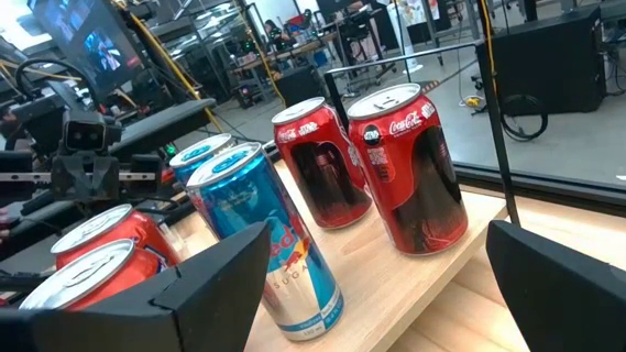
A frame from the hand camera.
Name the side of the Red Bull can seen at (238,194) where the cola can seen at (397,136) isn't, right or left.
Left
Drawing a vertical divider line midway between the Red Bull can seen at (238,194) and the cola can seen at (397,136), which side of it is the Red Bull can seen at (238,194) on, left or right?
Left
